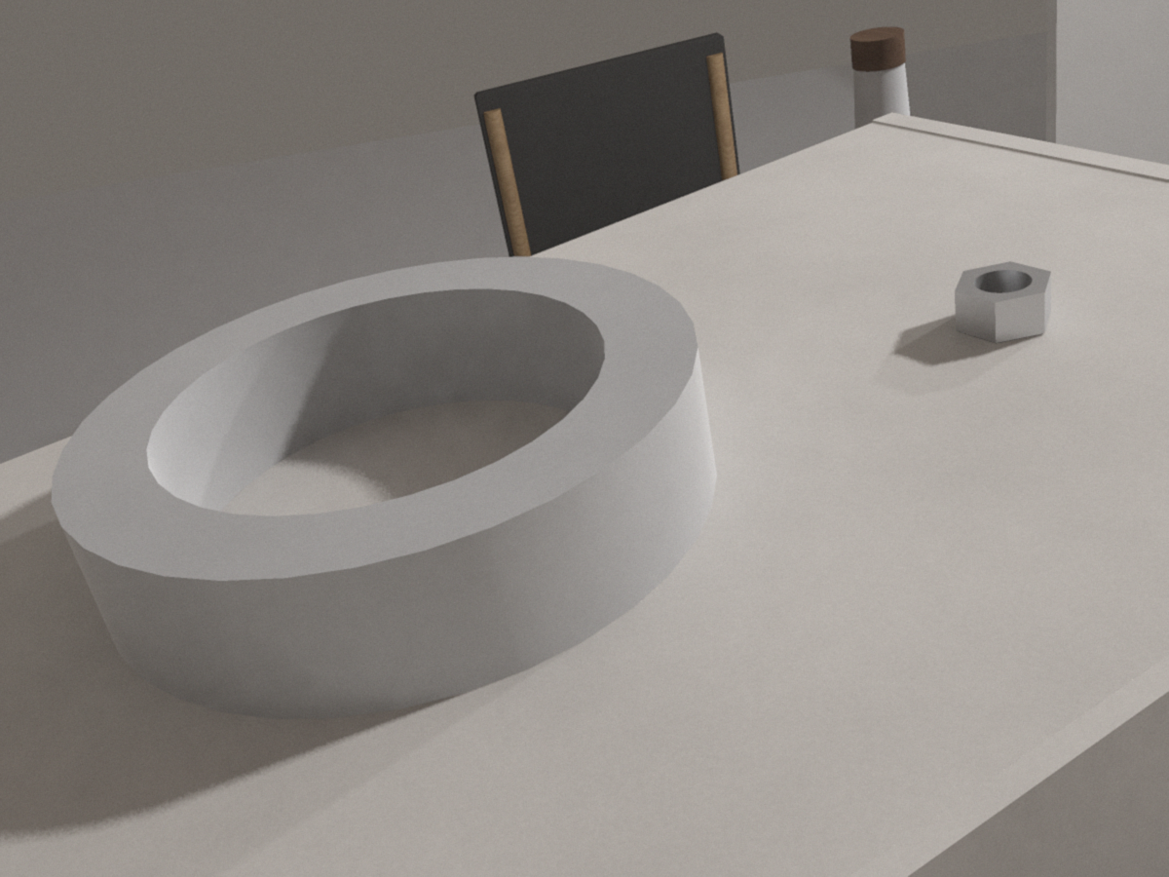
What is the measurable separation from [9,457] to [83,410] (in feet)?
0.79

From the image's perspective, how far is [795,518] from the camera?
7.76 inches

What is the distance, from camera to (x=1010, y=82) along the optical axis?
4.39 m

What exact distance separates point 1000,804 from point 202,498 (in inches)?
5.70

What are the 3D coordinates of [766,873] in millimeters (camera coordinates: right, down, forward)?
(20, 48, 139)

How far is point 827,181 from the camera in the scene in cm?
32.5

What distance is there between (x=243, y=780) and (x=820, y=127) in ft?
14.40

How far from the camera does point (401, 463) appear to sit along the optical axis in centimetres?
23.5

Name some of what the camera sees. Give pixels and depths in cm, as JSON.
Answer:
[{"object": "nut", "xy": [1003, 302], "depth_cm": 23.0}]

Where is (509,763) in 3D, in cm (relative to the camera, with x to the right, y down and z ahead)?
(-1.0, 4.1, 16.1)

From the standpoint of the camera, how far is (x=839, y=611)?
0.18 m

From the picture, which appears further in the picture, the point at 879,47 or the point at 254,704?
the point at 879,47

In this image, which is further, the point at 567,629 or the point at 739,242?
the point at 739,242

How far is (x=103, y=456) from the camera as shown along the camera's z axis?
8.04 inches

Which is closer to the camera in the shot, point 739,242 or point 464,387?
point 464,387

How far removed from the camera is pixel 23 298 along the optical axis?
13.909 feet

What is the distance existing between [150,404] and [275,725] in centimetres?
7.0

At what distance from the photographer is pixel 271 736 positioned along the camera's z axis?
174 millimetres
